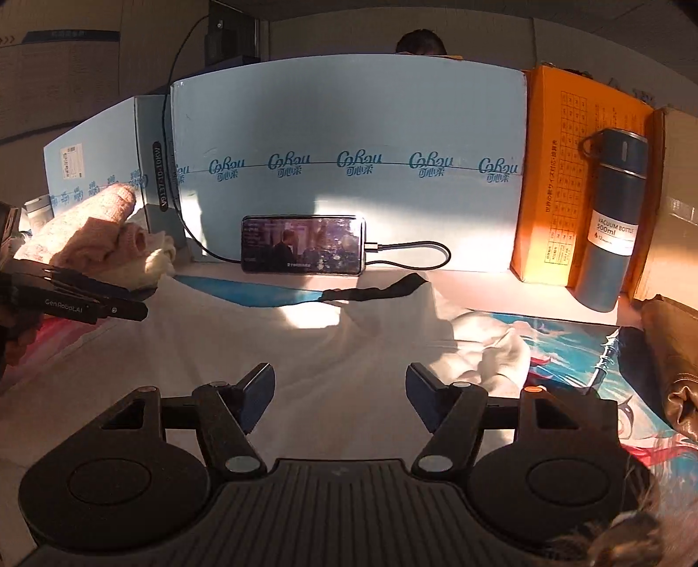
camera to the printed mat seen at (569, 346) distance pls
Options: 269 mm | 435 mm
269 mm
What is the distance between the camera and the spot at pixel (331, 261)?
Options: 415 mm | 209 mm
415 mm
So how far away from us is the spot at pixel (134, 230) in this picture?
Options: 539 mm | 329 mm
329 mm
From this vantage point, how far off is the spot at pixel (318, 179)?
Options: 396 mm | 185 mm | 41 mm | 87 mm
396 mm
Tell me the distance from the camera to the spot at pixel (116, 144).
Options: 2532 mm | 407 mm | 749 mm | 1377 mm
407 mm
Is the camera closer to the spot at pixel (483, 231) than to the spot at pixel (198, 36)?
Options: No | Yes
Yes
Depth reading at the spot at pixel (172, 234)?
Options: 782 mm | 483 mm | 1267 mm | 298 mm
483 mm
